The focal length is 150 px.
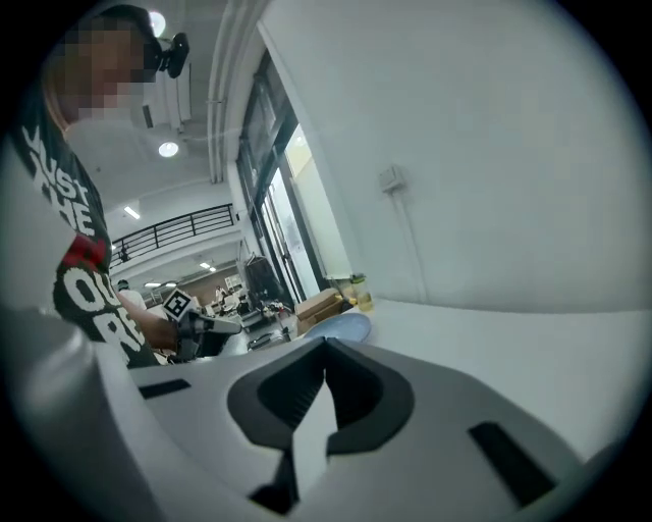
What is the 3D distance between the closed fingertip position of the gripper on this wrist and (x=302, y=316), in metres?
0.803

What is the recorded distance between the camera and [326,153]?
716 millimetres

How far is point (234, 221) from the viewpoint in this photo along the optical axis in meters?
4.471

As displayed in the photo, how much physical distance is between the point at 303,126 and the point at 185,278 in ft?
21.527

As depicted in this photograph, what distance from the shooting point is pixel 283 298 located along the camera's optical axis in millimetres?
3071

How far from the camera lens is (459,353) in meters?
0.254

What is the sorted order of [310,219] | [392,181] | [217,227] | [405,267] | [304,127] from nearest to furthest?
[392,181] → [405,267] → [304,127] → [310,219] → [217,227]

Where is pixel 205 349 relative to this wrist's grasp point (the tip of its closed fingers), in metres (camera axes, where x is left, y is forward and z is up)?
(0.286, 0.175, -0.158)

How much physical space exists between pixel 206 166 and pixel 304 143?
15.734 feet

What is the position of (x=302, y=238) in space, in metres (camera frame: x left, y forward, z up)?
(0.293, 1.750, 0.269)

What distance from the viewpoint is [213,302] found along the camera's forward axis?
16.524 feet

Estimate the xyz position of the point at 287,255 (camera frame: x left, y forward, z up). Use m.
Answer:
(0.618, 2.350, 0.093)

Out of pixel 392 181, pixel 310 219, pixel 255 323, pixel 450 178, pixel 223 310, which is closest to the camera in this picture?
pixel 450 178

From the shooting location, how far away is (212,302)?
5.010 m

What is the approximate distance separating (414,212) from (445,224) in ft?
0.391

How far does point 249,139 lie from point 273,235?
8.056ft

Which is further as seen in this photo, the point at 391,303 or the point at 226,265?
the point at 226,265

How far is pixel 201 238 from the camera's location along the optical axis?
3.832m

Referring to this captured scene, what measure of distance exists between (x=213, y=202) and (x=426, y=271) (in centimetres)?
583.8

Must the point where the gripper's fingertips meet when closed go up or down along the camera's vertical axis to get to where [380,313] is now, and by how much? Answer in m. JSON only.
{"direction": "down", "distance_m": 0.162}

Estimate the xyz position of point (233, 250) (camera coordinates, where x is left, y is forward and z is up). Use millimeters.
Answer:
(3626, 5420, 429)

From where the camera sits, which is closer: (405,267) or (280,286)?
(405,267)

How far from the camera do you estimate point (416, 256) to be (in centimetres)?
54.3

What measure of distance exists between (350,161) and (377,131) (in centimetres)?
18.1

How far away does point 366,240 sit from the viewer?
71.7cm

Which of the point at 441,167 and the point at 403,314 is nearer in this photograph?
the point at 441,167

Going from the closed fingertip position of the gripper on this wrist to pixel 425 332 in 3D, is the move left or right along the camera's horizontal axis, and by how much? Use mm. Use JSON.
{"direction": "right", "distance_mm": 291}
